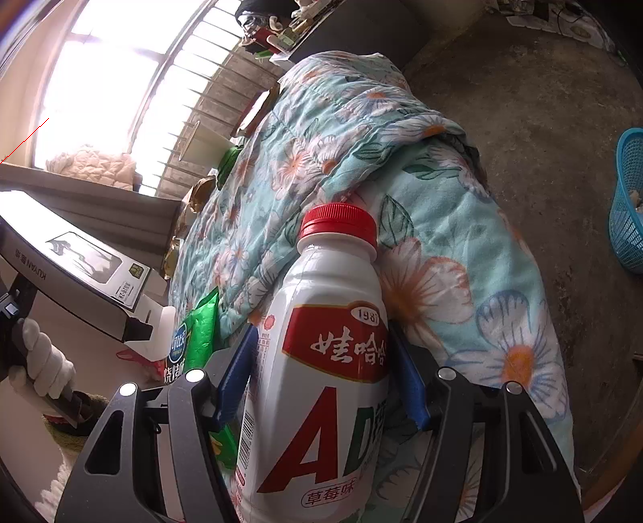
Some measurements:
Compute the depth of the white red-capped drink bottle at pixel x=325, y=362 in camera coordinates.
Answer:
0.083 m.
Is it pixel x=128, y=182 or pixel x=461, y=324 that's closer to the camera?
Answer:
Pixel x=461, y=324.
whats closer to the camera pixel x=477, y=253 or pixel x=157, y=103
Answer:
Pixel x=477, y=253.
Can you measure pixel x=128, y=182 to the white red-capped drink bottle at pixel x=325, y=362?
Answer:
2.197 m.
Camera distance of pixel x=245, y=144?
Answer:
0.316 m.
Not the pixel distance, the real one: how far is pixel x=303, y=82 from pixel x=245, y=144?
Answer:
0.127 m.
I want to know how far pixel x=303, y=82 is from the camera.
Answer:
0.236 m.
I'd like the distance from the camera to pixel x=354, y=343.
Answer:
0.088 m.
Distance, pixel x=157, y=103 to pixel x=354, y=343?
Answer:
2.461 m.
